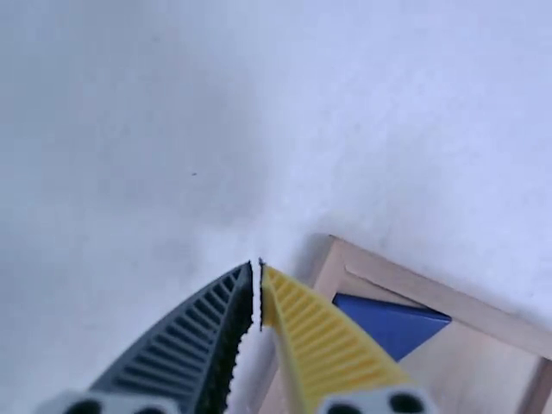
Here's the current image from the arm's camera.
**Question:** How far from the camera would you say the spot at (7, 224) is in centimeters?
**Answer:** The depth is 13.0 centimetres.

**Question:** Looking at this photo, what's the depth of the spot at (90, 266) in centimeters?
**Answer:** Close to 13.4 centimetres.

**Question:** Roughly how far is the spot at (329, 192) from the spot at (28, 82) in the actual scene in centimeters?
**Answer:** Around 10.9 centimetres.

**Question:** From the camera, how far is the spot at (243, 352) in centimeters?
**Answer:** It's 14.4 centimetres away.

**Question:** In this picture, how far from the camera is the spot at (28, 82) in centimeters?
**Answer:** Depth: 12.8 centimetres.

